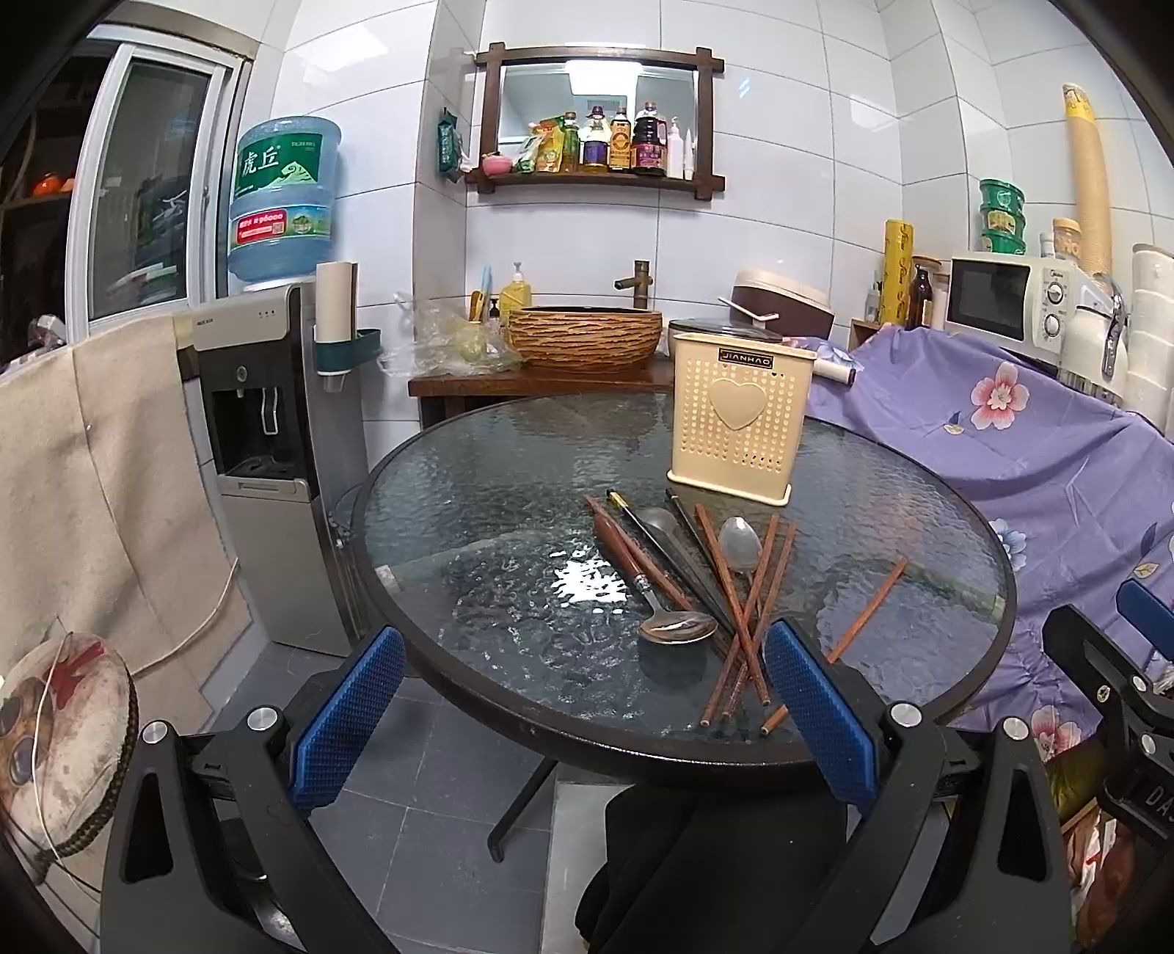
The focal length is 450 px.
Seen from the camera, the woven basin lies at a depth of 944 mm.
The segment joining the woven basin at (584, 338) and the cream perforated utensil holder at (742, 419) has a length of 609 mm.
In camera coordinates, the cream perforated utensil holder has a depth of 418 mm.
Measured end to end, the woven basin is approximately 365 mm.
